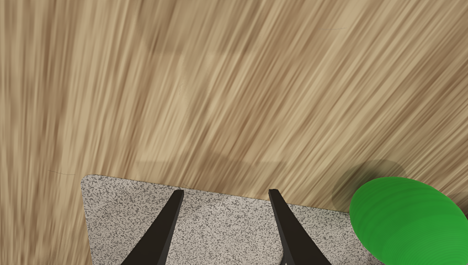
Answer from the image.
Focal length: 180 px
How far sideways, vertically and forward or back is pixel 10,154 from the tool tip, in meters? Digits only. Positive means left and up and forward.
(0.174, 0.026, 0.020)
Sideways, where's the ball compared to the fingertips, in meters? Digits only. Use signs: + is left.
-0.113
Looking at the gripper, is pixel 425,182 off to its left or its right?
right
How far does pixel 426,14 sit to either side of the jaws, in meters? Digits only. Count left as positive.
-0.127
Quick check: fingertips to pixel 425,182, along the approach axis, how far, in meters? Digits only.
0.014
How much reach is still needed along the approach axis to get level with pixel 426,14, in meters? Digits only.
0.016
